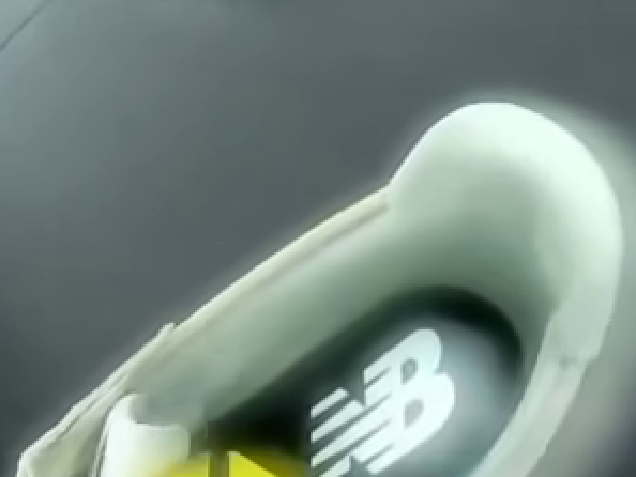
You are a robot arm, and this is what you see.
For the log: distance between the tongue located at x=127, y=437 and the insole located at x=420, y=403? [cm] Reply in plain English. It's about 8.1 cm.
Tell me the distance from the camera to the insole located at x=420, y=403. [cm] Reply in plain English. Estimated at 12.3 cm.
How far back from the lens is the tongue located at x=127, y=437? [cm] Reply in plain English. About 8.9 cm.
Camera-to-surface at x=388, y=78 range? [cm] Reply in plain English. I'd say 22.9 cm.
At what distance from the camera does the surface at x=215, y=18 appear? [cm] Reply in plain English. Looks like 28.9 cm.
